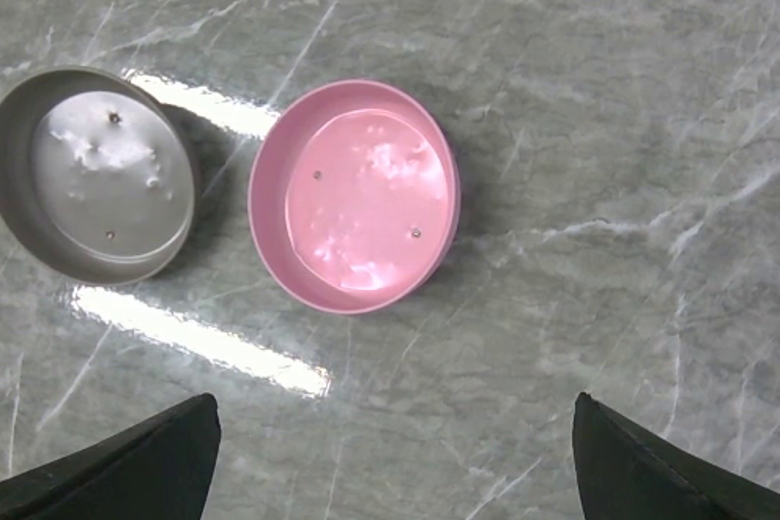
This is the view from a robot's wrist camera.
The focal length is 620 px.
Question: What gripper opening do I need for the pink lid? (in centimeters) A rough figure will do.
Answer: 11cm

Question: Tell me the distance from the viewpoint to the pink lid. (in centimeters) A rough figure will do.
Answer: 32cm

